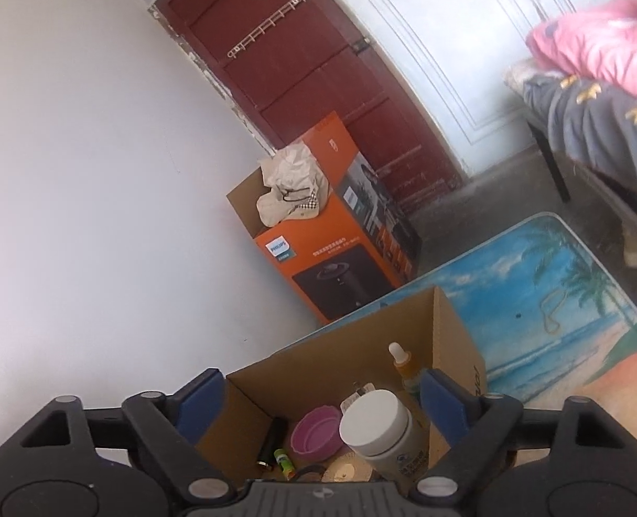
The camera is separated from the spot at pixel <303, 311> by 1.71 meters.
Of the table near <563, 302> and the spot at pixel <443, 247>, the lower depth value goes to the table near <563, 302>.
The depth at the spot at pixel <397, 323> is 0.37 meters.
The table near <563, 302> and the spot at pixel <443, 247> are 1.28 meters apart.
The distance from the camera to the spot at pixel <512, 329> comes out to 0.38 meters.
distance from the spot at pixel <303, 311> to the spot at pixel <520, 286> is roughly 1.33 meters
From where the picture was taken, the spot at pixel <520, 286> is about 0.42 meters away.
